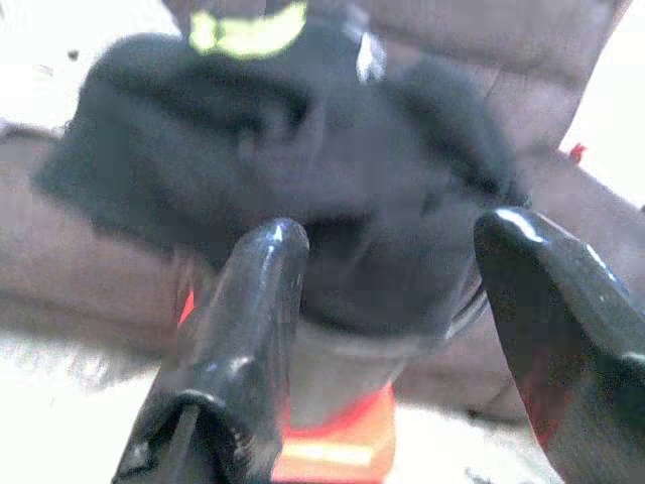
Of the spot at (268, 305) and the spot at (137, 381), which has the smaller depth? -> The spot at (268, 305) is closest.
Find the distance between the spot at (33, 130) and the camera. Report lengths in inches. -> The camera is 26.7 inches from the spot at (33, 130).
Find the depth of the spot at (475, 443). Report lengths in inches. -> Its depth is about 37.4 inches.
I want the one farther from the camera, the spot at (278, 297) or the spot at (371, 395). -> The spot at (371, 395), it's more distant.
How far from the camera would you say the spot at (582, 293) is? Report lengths in inches. -> 2.5 inches from the camera.
how far is it the spot at (475, 443) to the spot at (371, 395)
Report lengths in inches. -> ~27.9 inches
